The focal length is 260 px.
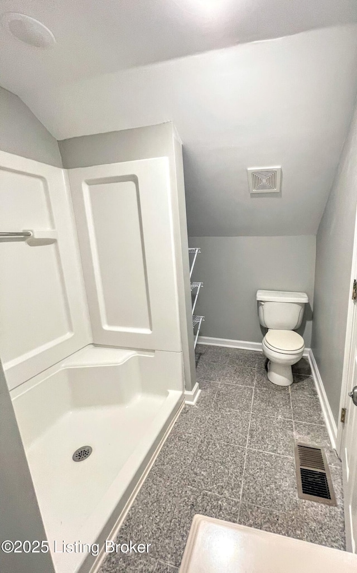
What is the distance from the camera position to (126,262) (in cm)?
197

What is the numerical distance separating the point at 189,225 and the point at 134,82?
1386 millimetres

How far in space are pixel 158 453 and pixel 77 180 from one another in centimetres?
194

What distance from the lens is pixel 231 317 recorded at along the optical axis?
292 centimetres

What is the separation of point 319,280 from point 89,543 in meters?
2.29

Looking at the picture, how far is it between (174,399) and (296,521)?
972mm

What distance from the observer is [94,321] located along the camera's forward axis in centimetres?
218

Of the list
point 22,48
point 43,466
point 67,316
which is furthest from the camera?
point 67,316

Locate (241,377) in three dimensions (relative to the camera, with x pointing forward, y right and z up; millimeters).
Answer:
(2420, 582, -843)

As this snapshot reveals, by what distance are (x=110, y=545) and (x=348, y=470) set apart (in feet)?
3.86

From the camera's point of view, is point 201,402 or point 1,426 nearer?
point 1,426

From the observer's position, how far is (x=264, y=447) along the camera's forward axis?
1.66m

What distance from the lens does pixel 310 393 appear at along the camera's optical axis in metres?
2.14

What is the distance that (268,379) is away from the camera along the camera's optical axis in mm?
2357

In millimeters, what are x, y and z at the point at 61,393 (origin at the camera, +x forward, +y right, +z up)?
(1933, -869, -793)

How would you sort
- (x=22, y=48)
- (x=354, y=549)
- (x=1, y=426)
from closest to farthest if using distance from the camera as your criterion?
1. (x=1, y=426)
2. (x=354, y=549)
3. (x=22, y=48)

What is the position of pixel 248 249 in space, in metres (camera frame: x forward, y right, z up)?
(2.68, 0.72, 0.38)

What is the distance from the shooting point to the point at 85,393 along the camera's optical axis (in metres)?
2.02

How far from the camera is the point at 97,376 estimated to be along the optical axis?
1.99m

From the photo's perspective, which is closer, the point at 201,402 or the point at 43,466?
the point at 43,466

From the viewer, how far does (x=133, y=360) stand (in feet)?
6.82

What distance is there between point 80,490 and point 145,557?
1.62 feet

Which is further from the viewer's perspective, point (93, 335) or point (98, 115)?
point (93, 335)
